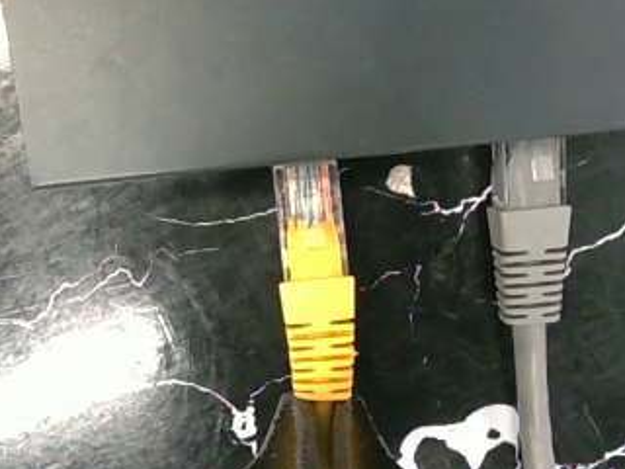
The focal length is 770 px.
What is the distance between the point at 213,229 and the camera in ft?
0.490

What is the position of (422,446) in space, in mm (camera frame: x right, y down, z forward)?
(23, 44, 156)

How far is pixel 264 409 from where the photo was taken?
153 mm

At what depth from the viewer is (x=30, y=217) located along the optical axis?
0.482ft

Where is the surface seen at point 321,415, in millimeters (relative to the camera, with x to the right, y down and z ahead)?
(2, 33, 138)

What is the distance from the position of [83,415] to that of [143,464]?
16mm

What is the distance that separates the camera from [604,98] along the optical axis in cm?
12.7

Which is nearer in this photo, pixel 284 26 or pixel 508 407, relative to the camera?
pixel 284 26

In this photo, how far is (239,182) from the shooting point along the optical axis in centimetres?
14.9

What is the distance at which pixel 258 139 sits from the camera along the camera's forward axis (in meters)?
0.124

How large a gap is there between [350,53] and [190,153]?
30mm

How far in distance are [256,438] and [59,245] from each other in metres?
0.054

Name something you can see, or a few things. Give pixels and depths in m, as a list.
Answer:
- grey plug [534, 229]: 0.140 m

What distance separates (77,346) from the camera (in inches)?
5.88

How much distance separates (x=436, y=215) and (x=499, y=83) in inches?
1.35

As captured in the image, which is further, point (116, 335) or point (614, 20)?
point (116, 335)

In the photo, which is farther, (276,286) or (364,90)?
(276,286)

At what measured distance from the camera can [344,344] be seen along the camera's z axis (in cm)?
13.7
